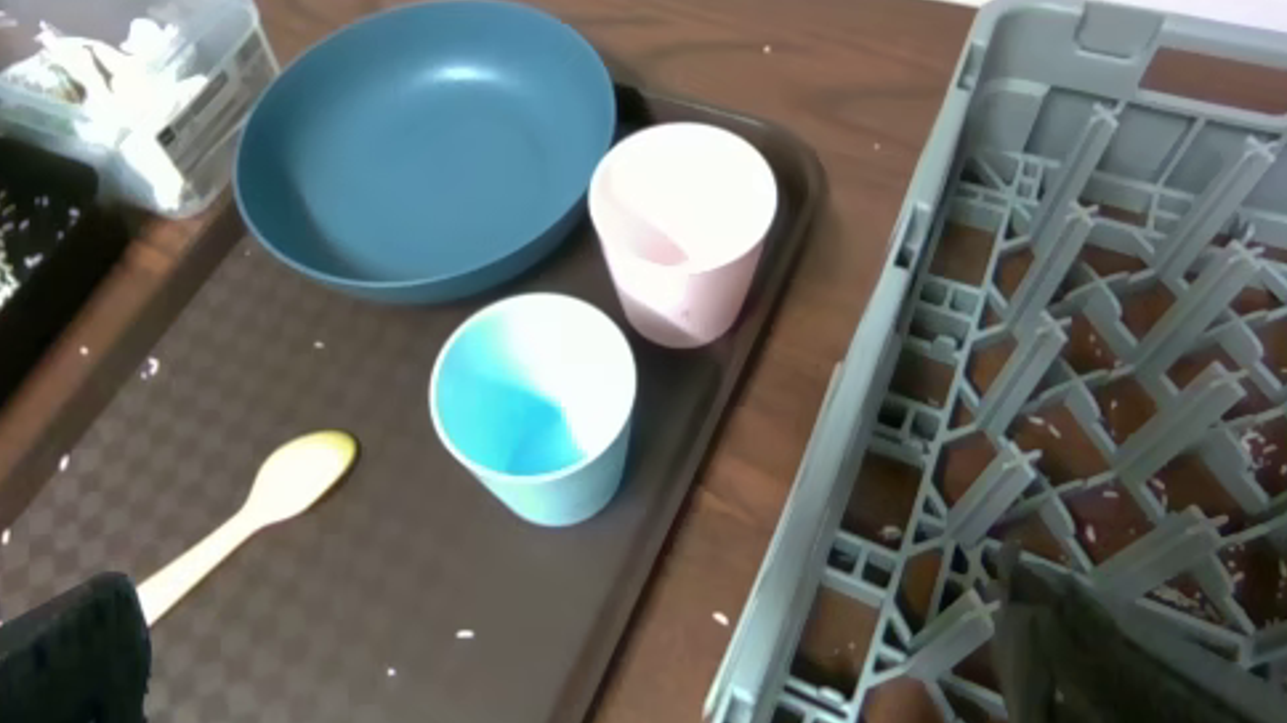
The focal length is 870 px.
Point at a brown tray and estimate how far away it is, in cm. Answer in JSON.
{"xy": [328, 700], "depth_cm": 34.7}
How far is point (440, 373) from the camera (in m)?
0.321
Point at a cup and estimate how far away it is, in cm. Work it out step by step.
Position in the image: (682, 184)
Opposite edges: (636, 331), (708, 125)
Span in pixels = sqrt((708 - 636)**2 + (331 - 125)**2) = 218 px
Real span ~ 9.6 cm
Depth = focal length * real span / span in pixels = 870 * 9.6 / 218 = 38.3 cm
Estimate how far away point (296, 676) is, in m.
0.354
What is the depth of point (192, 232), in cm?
49.6
